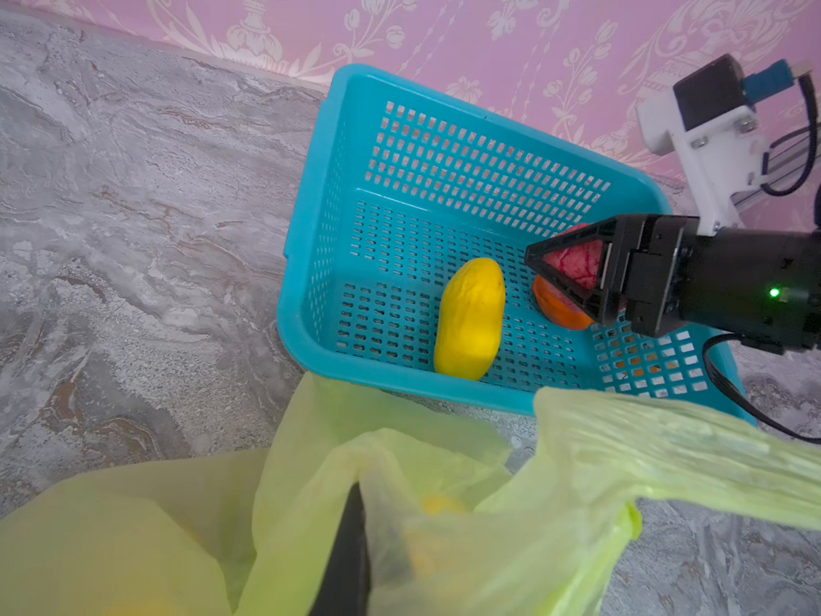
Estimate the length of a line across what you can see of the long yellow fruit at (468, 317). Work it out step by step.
Actual span ≈ 5.4 cm
Edge pixels: (439, 313), (502, 322)
Span in pixels = √((502 - 439)² + (322 - 313)²) = 64 px
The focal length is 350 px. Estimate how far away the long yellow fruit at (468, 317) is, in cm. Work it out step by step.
Depth = focal length · actual span / span in pixels = 350 · 5.4 / 64 = 29.5 cm
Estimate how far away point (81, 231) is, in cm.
27.9
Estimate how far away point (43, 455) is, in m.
0.215
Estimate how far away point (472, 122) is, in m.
0.330
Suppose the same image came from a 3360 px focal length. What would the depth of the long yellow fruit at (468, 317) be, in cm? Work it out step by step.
Depth = focal length · actual span / span in pixels = 3360 · 5.4 / 64 = 283.5 cm
